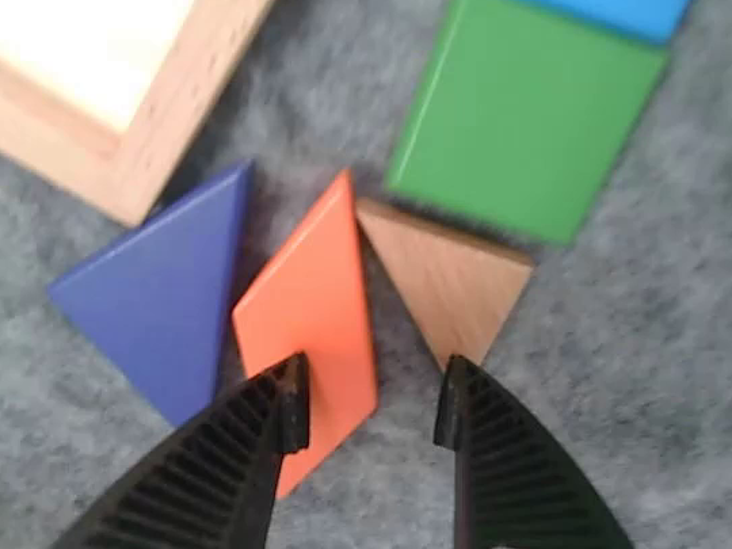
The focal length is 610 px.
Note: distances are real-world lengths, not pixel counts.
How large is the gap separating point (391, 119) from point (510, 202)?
2.6 centimetres

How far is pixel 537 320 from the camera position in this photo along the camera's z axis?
12.8 cm

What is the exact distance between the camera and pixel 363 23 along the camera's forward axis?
102 mm

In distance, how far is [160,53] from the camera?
10.0 cm

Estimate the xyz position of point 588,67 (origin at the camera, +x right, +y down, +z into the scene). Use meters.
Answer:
(0.036, -0.033, 0.100)

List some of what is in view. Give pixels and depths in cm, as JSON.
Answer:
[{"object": "dark blue triangle", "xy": [170, 315], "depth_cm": 11.8}, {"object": "green square", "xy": [521, 115], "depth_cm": 10.4}, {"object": "brown wooden triangle", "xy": [450, 278], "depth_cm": 11.9}]

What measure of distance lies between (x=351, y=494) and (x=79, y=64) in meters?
0.109

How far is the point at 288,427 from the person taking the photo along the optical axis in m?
0.110

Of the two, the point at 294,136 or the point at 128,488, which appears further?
the point at 294,136

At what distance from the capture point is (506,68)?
100mm

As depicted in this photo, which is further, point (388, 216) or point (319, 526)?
point (319, 526)

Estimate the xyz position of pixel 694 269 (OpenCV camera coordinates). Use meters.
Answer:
(0.064, -0.001, 0.124)

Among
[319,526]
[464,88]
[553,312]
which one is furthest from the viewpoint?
[319,526]

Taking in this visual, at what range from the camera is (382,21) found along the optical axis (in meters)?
0.102

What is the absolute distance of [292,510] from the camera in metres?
0.150

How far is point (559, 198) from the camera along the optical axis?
4.39 inches

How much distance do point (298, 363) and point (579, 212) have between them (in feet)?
0.195

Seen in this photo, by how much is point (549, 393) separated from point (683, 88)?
0.066 m
